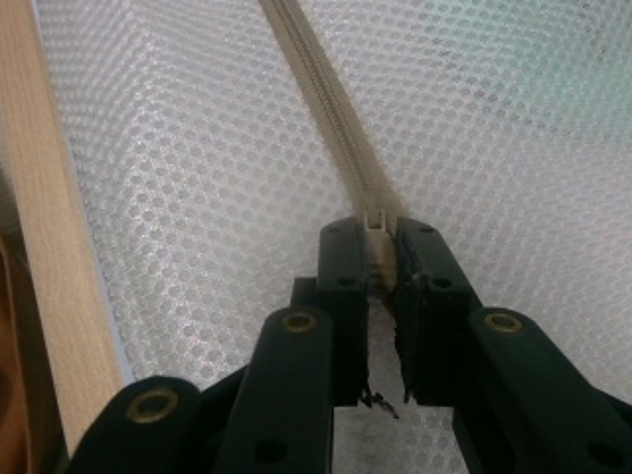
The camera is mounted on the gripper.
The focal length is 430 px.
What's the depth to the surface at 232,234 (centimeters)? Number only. 11.1
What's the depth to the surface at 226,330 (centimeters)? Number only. 10.1
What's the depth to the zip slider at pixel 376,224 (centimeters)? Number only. 11.1
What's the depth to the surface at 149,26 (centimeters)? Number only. 15.1
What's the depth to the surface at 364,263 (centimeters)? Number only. 8.6
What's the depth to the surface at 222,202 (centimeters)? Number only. 11.7
